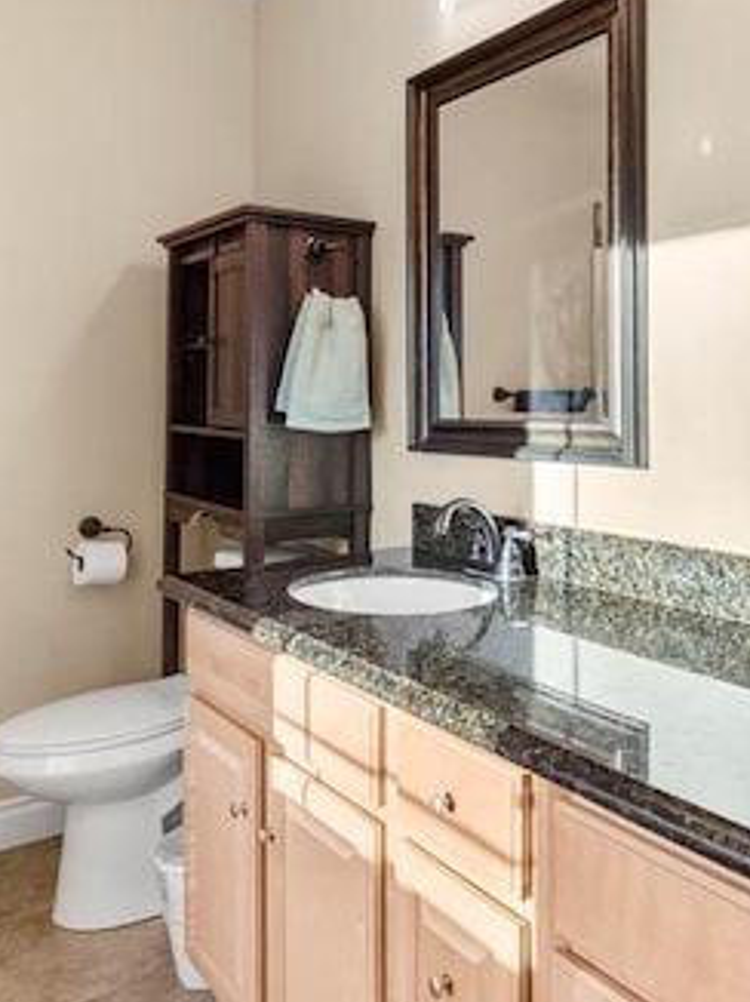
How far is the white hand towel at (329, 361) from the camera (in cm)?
214.8
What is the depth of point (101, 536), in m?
2.611
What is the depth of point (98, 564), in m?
2.516
